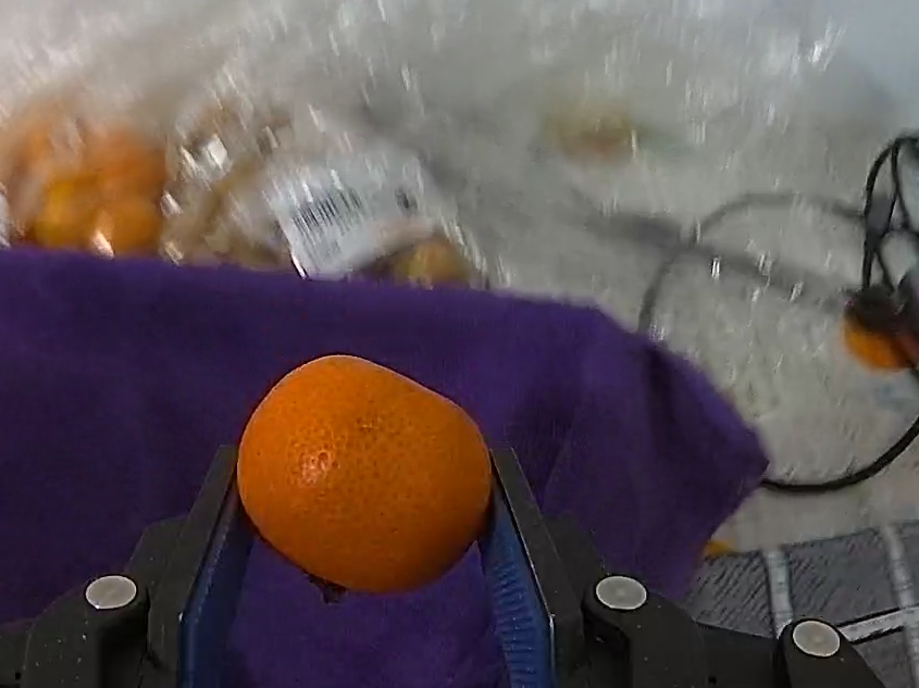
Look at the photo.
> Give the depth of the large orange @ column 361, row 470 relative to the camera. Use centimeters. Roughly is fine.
Roughly 10 cm
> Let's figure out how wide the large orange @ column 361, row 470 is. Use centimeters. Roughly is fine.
Roughly 4 cm
